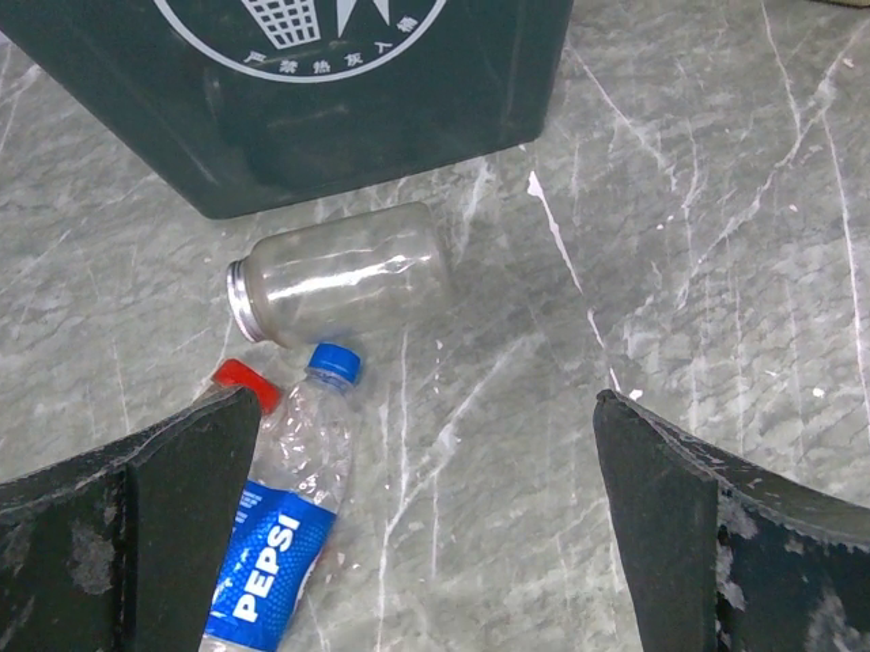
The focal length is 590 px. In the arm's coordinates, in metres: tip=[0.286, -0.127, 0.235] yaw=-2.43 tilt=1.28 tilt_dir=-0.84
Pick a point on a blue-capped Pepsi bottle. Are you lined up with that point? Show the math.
Blue-capped Pepsi bottle: at (303, 451)
Going straight down, the gripper lands at: (455, 497)
Error right in the image ≈ -0.095 m
Error up in the image ≈ 0.026 m
Image right, in the arm's axes = (cos(yaw), sin(yaw)) = (cos(-2.43), sin(-2.43)) = (-0.757, -0.653)
Image up, in the arm's axes = (-sin(yaw), cos(yaw)) = (0.653, -0.757)
Move = error right * image right + error up * image up = -0.095 * (-0.757, -0.653) + 0.026 * (0.653, -0.757) = (0.089, 0.042) m
Target = tip + move = (0.286, -0.127) + (0.089, 0.042) = (0.375, -0.085) m
Length of the move = sqrt(0.089^2 + 0.042^2) = 0.098 m
Lined up (within 0.02 m)? 0.098 >= 0.02, so no
